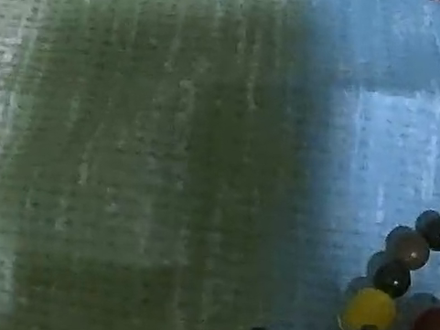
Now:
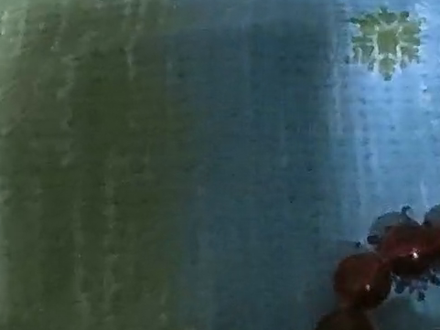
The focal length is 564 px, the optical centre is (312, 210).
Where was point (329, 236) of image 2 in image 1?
[412, 289]
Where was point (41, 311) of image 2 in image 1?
[138, 323]
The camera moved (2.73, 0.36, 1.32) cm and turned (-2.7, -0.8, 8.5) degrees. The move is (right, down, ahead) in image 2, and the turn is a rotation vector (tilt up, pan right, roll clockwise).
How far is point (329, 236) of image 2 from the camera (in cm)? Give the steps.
In image 1: (412, 289)
Lens distortion: small
With the camera's turn undone = (412, 289) rotated by (2.7, 0.8, -8.5) degrees = (428, 246)
Shift in x = 428 − 329 = 99 px
Pixels from centre = 428 − 312 = 116 px
Depth = (focal length × move right − pixels from centre × move ahead) ÷ shift = (564 × 2.73 − 116 × 1.32) ÷ 99 = (1539.72 − 153.12) ÷ 99 = 1386.6 ÷ 99 = 14.0 cm
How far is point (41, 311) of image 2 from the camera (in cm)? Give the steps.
In image 1: (138, 323)
Lens distortion: too large to triangulate
Depth ≈ 12.1 cm
